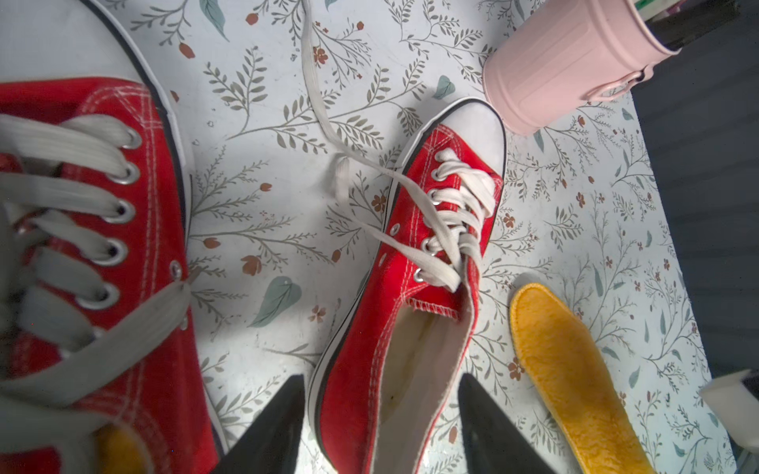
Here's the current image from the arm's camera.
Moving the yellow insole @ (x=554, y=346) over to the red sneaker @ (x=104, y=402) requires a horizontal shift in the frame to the left.
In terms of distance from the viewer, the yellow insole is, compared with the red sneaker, farther.
